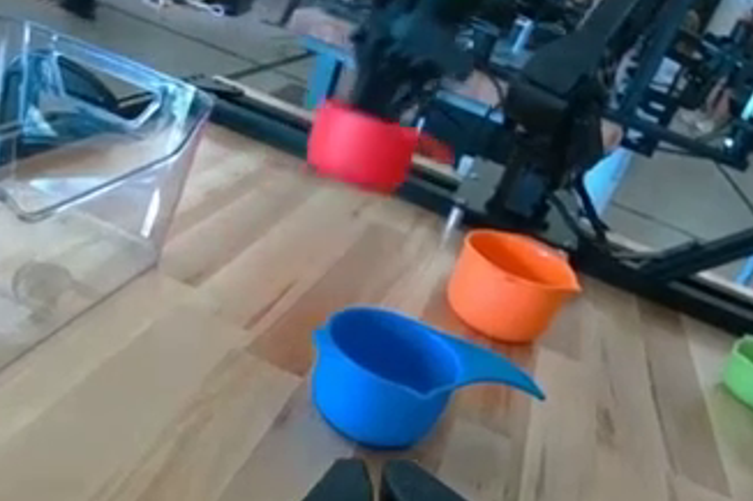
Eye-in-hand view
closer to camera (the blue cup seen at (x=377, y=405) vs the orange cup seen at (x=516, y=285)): the blue cup
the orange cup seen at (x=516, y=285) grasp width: 79 millimetres
